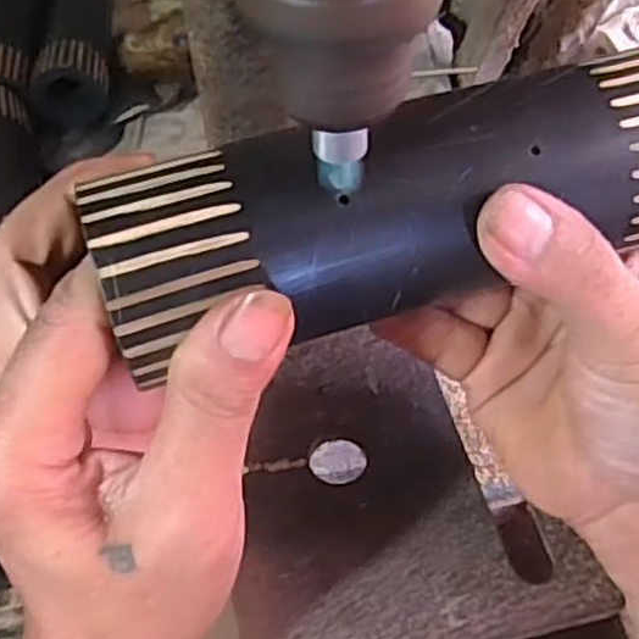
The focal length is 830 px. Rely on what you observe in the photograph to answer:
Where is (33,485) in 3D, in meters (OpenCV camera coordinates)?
(-0.068, 0.040, 0.198)

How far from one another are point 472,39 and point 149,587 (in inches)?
20.72

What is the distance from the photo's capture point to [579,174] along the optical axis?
0.219 meters

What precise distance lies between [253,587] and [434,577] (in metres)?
0.063

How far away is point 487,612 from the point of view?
278 millimetres

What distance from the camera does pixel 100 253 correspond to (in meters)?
0.196

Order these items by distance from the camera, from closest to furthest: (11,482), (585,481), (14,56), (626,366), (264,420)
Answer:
(11,482) < (626,366) < (585,481) < (264,420) < (14,56)

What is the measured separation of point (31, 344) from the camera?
7.92 inches

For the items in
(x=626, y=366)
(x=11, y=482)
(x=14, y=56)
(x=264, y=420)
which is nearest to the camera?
(x=11, y=482)

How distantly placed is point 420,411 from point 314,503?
5.7 cm

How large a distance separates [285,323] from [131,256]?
4.0 cm

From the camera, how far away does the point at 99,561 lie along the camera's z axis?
0.202 meters

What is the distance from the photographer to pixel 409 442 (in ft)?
1.049

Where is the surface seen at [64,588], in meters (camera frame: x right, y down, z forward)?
(-0.062, 0.065, 0.202)

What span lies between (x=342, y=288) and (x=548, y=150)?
0.065 meters

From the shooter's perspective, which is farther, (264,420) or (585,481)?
(264,420)

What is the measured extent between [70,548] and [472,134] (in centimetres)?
14.3

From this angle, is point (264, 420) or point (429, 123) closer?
point (429, 123)

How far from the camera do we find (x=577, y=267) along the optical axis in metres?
0.209

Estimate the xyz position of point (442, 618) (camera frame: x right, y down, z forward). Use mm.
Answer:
(41, 100, 277)

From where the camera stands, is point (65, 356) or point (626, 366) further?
point (626, 366)

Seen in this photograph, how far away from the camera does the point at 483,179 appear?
0.212 m

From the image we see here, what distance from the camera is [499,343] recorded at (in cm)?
27.5
